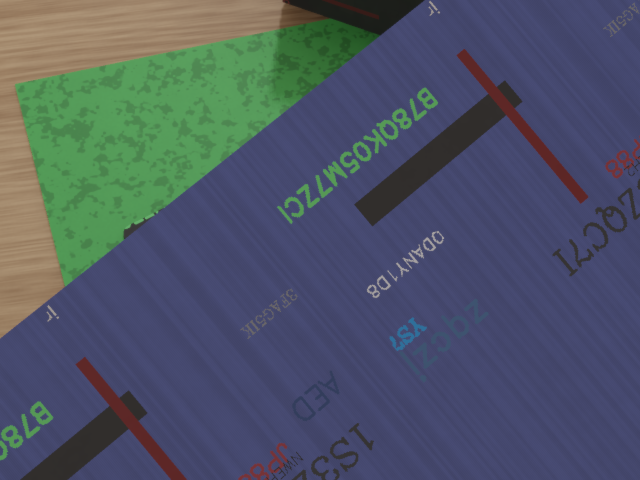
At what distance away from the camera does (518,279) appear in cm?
39.0

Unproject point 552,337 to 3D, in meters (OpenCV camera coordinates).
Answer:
(0.043, 0.018, 0.389)

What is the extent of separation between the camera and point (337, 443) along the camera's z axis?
1.236 feet

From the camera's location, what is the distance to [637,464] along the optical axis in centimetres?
38.8

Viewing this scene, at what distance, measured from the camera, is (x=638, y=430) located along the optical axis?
389mm

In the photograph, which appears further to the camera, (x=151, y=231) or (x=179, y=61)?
(x=179, y=61)

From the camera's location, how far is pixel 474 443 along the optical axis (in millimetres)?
382

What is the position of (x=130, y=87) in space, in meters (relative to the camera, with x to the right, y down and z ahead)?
(-0.055, -0.044, 0.612)

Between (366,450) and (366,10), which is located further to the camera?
(366,10)

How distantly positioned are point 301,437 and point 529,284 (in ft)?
0.171

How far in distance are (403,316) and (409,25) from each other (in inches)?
2.17

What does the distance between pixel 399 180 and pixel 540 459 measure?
5.7 centimetres

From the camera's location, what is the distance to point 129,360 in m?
0.372

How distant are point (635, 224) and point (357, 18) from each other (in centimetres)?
23.7

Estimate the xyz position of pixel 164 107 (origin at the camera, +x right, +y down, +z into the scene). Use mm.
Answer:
(-45, -38, 609)

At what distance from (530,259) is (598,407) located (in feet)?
0.098

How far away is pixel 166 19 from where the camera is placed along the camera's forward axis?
2.055ft

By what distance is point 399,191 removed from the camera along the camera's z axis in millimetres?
389

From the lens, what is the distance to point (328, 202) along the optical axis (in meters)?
0.385

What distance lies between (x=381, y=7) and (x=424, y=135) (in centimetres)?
22.5
